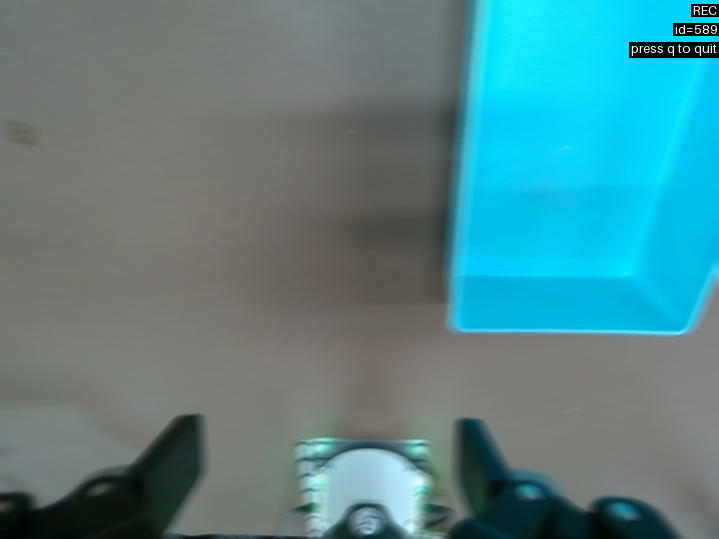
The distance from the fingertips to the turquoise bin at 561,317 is 14 inches.
